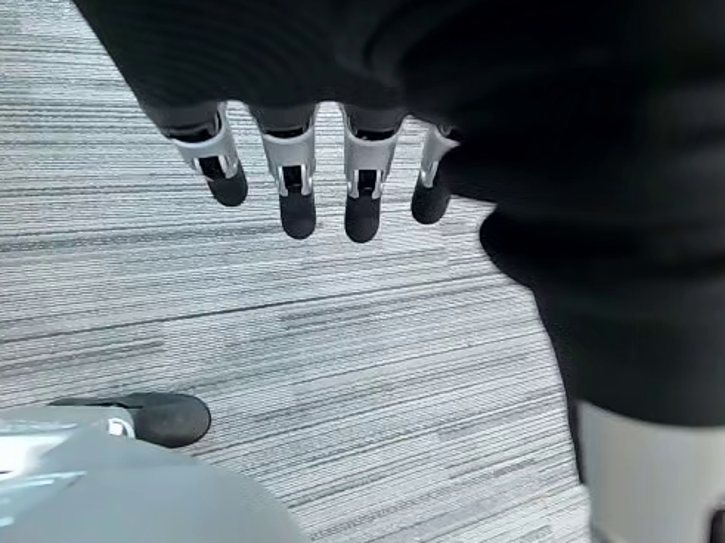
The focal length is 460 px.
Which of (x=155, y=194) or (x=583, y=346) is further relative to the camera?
(x=155, y=194)

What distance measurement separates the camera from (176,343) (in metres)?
0.518

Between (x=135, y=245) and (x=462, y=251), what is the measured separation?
0.443 m

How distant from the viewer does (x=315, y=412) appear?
0.568m

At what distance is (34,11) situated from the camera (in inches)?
19.82

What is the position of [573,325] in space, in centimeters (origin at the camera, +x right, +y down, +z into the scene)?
(3.0, 0.8, 6.7)

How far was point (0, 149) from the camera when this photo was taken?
0.479 metres

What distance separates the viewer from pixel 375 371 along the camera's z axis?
609 millimetres

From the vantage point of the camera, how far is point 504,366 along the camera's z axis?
69.7cm

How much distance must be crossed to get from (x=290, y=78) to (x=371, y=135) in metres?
0.066

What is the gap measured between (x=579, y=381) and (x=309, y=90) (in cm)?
6.7

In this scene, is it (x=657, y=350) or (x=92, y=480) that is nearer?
(x=657, y=350)

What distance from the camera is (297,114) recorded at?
0.389 feet

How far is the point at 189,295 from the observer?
52.9cm

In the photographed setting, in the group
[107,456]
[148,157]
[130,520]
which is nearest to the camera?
[130,520]

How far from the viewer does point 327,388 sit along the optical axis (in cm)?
57.8

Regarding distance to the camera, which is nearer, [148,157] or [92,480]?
[92,480]

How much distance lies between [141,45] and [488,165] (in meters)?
0.060

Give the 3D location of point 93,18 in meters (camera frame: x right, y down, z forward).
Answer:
(-0.042, -0.040, 0.072)

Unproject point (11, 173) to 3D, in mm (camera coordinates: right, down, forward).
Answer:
(-373, -104, 480)

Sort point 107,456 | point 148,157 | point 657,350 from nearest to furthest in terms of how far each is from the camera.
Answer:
1. point 657,350
2. point 107,456
3. point 148,157

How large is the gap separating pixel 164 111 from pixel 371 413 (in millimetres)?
548

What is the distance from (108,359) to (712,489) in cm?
53.9
